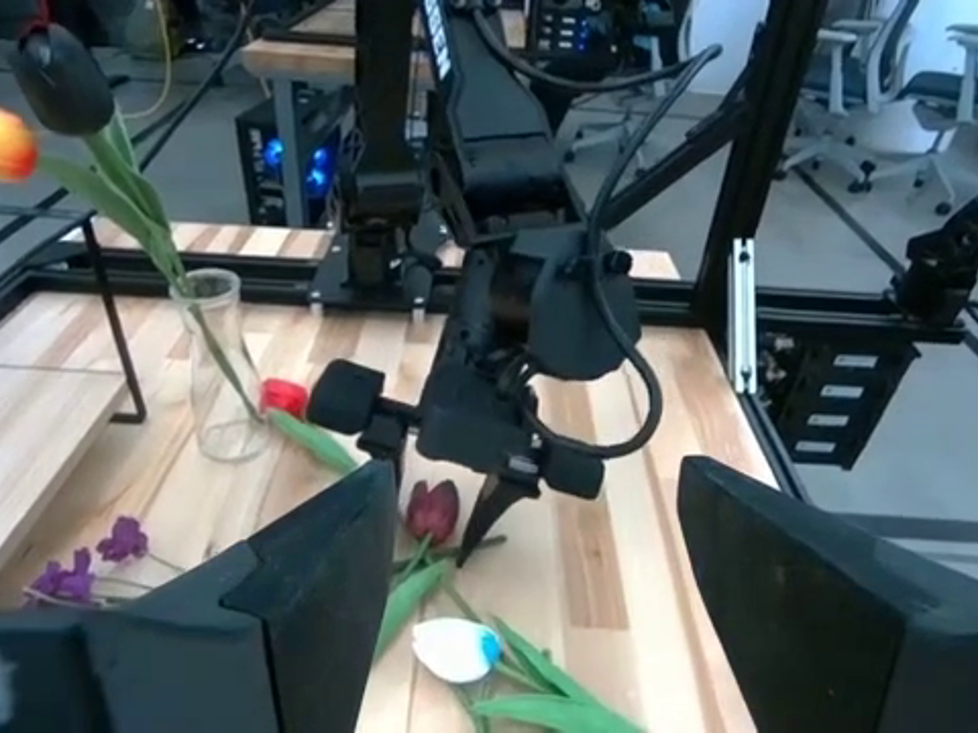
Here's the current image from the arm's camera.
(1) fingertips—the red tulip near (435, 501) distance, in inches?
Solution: 13.8 inches.
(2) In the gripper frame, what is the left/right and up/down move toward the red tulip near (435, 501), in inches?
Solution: Left 1.7 inches / down 7.1 inches.
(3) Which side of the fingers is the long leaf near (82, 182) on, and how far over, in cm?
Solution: Left 21.8 centimeters.
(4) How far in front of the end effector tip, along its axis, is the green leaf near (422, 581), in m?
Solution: 0.250 meters.
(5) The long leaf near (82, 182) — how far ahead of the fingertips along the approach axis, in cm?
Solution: 25.3 centimeters.
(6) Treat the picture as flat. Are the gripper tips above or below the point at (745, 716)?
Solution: Above.
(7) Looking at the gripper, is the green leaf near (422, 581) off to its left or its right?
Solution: Left.
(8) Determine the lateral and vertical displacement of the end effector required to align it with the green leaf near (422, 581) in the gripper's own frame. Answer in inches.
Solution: Left 1.9 inches / down 8.3 inches.
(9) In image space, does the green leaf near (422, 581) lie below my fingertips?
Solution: Yes.
